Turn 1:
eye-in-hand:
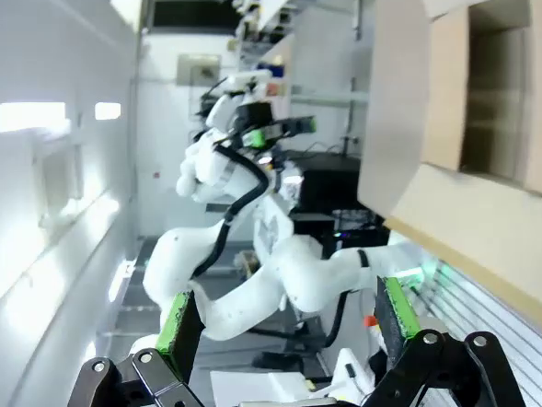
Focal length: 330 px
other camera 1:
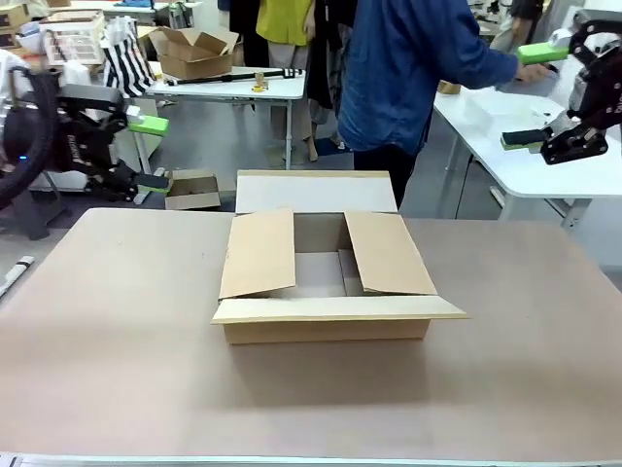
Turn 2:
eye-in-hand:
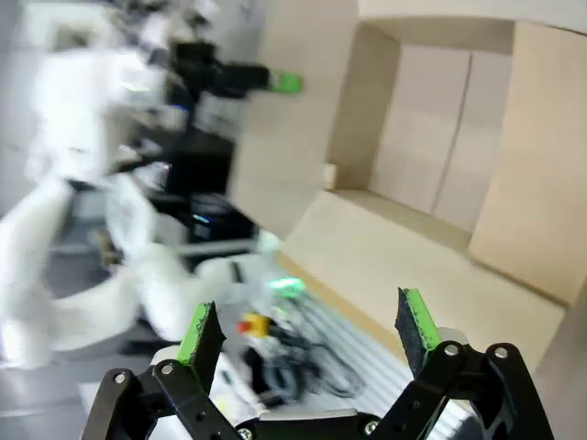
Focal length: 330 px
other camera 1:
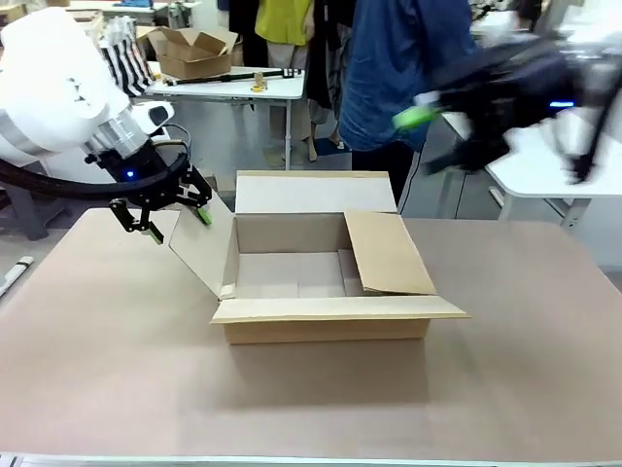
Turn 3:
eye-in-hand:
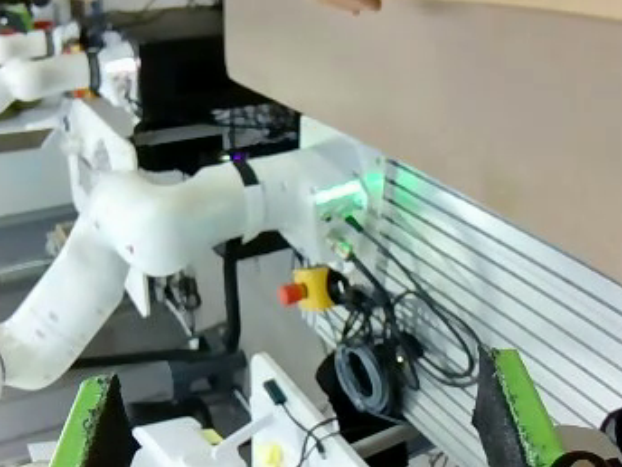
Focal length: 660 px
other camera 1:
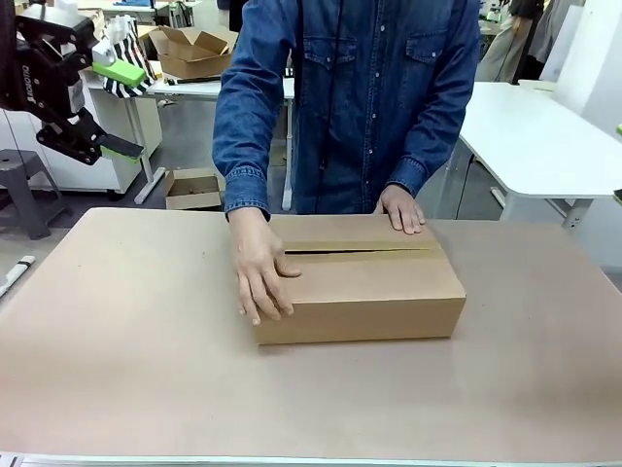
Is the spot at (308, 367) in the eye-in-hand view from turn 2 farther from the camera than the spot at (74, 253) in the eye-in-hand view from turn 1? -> No
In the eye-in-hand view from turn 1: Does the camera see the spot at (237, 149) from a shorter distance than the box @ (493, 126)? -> No
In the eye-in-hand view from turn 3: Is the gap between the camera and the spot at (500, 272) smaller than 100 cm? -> Yes
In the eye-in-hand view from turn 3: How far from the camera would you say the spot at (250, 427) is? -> 119.2 cm
